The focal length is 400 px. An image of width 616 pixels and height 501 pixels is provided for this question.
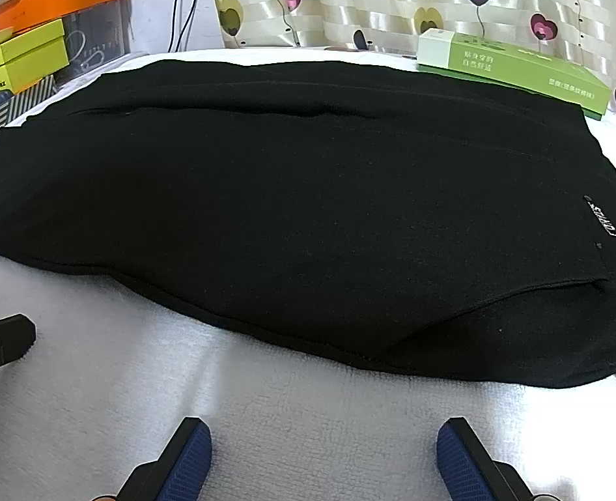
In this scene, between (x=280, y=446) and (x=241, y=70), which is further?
(x=241, y=70)

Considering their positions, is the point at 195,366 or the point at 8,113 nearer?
the point at 195,366

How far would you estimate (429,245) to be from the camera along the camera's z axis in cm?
16.2

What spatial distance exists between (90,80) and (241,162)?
1.963 ft

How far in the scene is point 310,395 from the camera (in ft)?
0.407

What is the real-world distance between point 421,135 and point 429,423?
0.189 m

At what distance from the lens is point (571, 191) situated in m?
0.205

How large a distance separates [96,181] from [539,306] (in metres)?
0.252

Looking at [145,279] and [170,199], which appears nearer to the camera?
[145,279]

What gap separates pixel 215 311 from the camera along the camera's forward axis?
0.143 meters

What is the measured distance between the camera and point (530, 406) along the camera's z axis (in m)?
0.114

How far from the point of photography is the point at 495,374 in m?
0.119

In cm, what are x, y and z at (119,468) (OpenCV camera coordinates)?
(-6.2, 6.7, 10.5)

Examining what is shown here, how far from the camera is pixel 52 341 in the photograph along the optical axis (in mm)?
145

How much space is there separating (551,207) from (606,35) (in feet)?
1.846

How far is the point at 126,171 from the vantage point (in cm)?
23.3

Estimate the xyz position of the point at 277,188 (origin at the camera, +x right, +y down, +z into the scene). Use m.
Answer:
(-0.015, -0.031, 0.200)

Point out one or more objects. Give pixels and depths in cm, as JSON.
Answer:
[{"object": "white towel-covered table", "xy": [324, 441], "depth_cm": 11.1}, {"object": "green box", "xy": [513, 66], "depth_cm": 39.4}]
